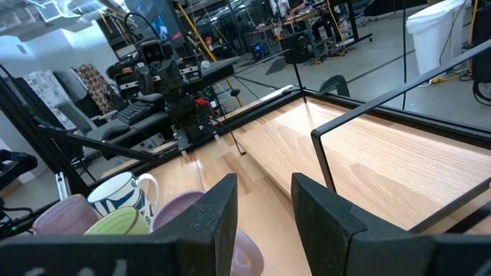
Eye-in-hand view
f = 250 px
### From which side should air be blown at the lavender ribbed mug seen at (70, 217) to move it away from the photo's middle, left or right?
Right.

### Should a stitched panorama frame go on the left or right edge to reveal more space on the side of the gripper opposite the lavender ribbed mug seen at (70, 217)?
Right.

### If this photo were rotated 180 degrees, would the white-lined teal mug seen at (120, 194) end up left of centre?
No.

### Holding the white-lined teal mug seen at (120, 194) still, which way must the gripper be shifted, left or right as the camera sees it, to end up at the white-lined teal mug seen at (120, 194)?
Left.

